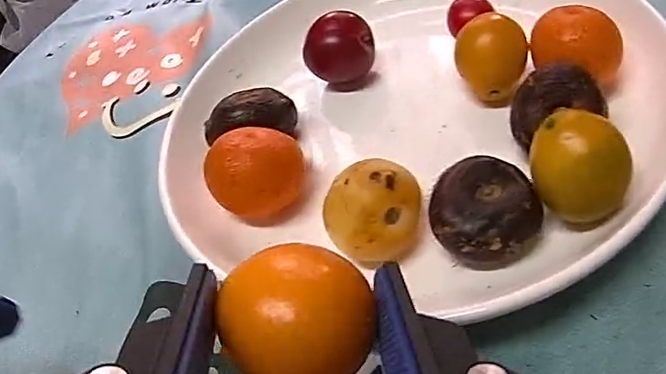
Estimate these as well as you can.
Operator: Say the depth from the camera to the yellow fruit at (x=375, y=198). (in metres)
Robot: Approximately 0.185 metres.
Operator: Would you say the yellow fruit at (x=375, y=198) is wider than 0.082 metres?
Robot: nope
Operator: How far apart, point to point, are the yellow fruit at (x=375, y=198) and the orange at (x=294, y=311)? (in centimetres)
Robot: Straight line: 8.5 centimetres.
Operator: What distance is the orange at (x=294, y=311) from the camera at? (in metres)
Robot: Around 0.107 metres.
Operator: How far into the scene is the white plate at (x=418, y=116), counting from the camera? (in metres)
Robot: It's 0.257 metres away.
